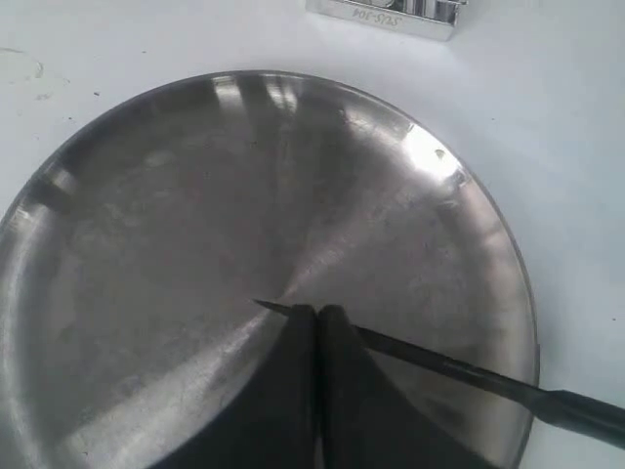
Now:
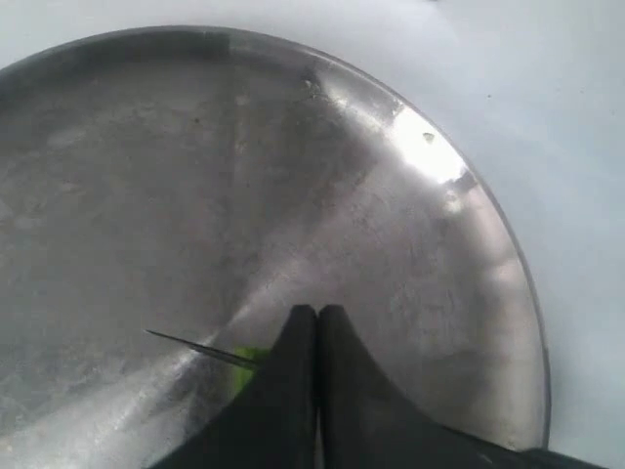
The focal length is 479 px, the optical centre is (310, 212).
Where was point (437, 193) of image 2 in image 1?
[444, 195]
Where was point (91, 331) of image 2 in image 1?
[181, 301]
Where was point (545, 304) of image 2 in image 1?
[538, 287]
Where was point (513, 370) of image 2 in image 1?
[508, 337]
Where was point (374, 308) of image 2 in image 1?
[395, 288]
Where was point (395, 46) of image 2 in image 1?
[412, 79]
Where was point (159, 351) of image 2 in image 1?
[231, 316]
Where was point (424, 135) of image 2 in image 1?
[436, 151]
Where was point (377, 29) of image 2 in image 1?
[396, 66]
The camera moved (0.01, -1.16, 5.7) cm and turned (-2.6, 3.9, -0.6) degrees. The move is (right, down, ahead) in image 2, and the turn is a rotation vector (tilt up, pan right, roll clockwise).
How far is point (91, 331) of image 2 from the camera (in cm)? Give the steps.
Match in image 1: (181, 301)
Lens distortion: small
With the camera's turn undone = (181, 301) rotated by (2.6, -3.9, 0.6) degrees = (146, 279)
Parallax in x = 146 − 91 = 55 px
Pixels from centre = 146 − 310 = -164 px
Depth = (focal length × move right − pixels from centre × move ahead) / parallax = (479 × 0.01 − (-164) × 5.7) / 55 = (4.79 − (-934.8)) / 55 = 939.59 / 55 = 17.1 cm
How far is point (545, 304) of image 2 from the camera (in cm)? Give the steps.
Match in image 1: (538, 287)
Lens distortion: small
With the camera's turn undone = (538, 287) rotated by (2.6, -3.9, 0.6) degrees = (497, 265)
Parallax in x = 497 − 545 = -48 px
Pixels from centre = 497 − 310 = 187 px
Depth = (focal length × move right − pixels from centre × move ahead) / parallax = (479 × 0.01 − 187 × 5.7) / (-48) = (4.79 − 1065.9) / (-48) = -1061.11 / (-48) = 22.1 cm
